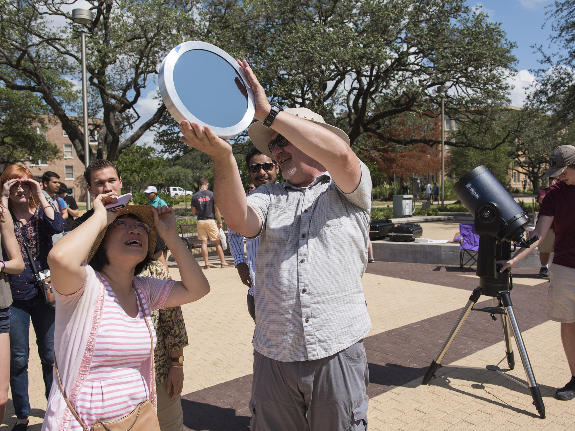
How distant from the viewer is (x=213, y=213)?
35.0 feet

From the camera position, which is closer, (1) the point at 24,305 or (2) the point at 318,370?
(2) the point at 318,370

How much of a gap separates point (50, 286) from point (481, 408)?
12.4 feet

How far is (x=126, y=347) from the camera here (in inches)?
75.1

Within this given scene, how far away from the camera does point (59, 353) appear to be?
1.85 meters

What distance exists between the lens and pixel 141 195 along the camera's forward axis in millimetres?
20767

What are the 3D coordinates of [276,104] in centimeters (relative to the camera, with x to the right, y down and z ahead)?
(-5, -48, 186)

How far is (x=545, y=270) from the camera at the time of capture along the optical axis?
882cm

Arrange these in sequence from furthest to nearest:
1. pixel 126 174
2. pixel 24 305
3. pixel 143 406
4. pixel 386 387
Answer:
1. pixel 126 174
2. pixel 386 387
3. pixel 24 305
4. pixel 143 406

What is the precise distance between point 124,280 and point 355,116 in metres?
18.8

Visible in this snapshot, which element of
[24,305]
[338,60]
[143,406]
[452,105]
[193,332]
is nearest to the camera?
[143,406]

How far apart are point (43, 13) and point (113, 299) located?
57.9 ft

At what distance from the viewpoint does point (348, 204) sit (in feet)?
7.33

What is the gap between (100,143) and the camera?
18363 mm

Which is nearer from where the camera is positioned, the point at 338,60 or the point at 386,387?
the point at 386,387

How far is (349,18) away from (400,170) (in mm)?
23717

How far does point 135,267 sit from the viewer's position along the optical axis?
7.59ft

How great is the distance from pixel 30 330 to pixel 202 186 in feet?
16.9

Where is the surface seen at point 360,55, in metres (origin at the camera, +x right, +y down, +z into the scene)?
(2.61, -5.71, 15.31)

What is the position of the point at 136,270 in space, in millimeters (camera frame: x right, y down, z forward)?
(-814, 297, 2332)

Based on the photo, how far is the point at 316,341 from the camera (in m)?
2.02

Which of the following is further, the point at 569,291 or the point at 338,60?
the point at 338,60

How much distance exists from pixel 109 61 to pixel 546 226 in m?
15.6
